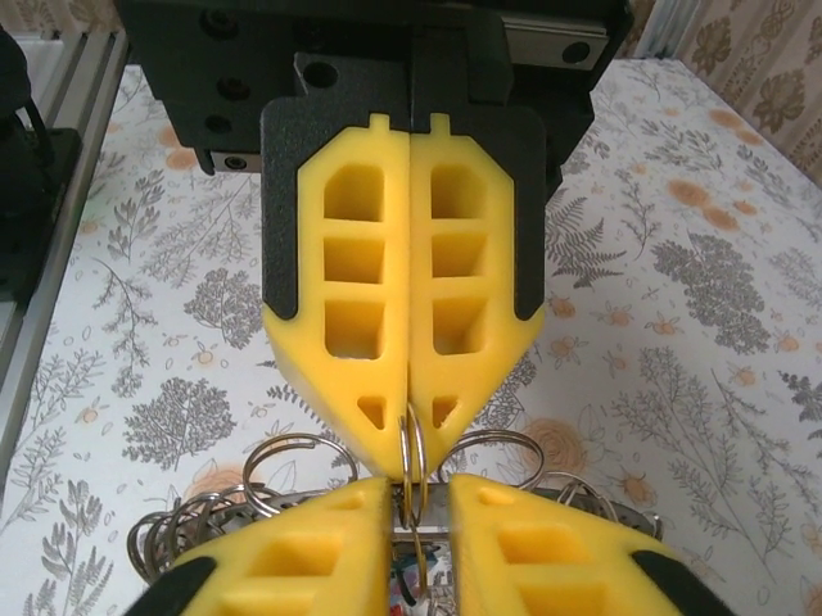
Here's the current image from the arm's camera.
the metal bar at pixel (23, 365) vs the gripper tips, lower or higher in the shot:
higher
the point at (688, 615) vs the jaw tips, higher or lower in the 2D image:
lower
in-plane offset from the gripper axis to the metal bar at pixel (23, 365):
247 millimetres to the left, 94 millimetres down
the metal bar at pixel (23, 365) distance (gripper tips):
333 millimetres
